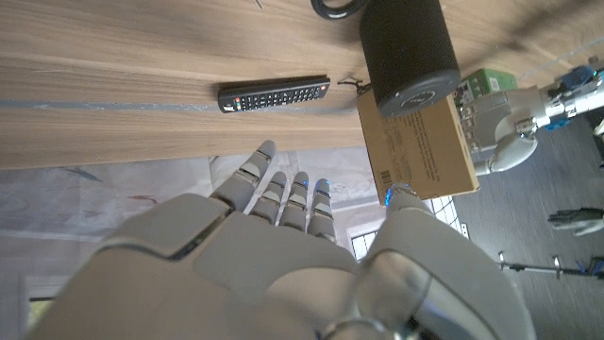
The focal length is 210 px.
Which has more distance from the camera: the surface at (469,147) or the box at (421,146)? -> the surface at (469,147)
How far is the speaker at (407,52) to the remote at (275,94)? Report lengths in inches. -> approximately 7.1 in
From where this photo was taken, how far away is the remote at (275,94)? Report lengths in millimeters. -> approximately 310 mm
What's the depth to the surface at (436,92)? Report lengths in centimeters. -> approximately 21.2 cm
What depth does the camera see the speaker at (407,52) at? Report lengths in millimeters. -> approximately 197 mm
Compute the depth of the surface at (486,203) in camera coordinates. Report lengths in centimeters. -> approximately 181.3 cm
